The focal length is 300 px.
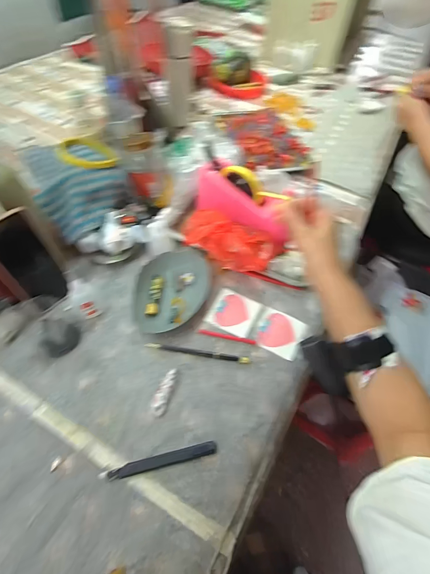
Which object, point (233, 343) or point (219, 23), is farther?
point (219, 23)

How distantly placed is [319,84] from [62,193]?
97.0cm

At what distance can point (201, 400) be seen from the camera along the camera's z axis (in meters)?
0.430

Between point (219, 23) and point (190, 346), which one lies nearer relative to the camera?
point (190, 346)

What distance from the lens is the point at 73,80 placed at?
36.06 inches

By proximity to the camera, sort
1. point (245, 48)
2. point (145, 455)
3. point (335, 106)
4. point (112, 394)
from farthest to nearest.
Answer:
point (245, 48) → point (335, 106) → point (112, 394) → point (145, 455)

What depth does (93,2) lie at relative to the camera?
514 mm

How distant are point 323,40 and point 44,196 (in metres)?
1.118

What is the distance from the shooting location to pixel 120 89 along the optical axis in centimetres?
59.5

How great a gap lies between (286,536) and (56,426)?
86.5 centimetres

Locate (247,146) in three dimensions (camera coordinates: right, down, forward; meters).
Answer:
(0.080, -0.346, 0.731)

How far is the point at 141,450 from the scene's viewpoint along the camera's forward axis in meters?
0.390

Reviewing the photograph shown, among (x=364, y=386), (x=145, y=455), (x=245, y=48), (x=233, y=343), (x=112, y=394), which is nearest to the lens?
(x=364, y=386)

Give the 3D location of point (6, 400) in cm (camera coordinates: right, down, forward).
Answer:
(-29.5, 16.1, 42.1)

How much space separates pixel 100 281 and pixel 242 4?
5.730 feet

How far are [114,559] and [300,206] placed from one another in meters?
0.461

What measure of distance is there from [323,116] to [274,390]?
2.758 ft

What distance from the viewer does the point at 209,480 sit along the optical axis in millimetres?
374

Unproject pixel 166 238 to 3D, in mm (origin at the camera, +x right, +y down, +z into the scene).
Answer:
(-89, -90, 551)

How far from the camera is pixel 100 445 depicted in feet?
1.295

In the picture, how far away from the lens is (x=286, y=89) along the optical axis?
3.330ft

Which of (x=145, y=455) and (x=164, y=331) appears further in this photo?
(x=164, y=331)

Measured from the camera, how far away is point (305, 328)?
1.626 feet
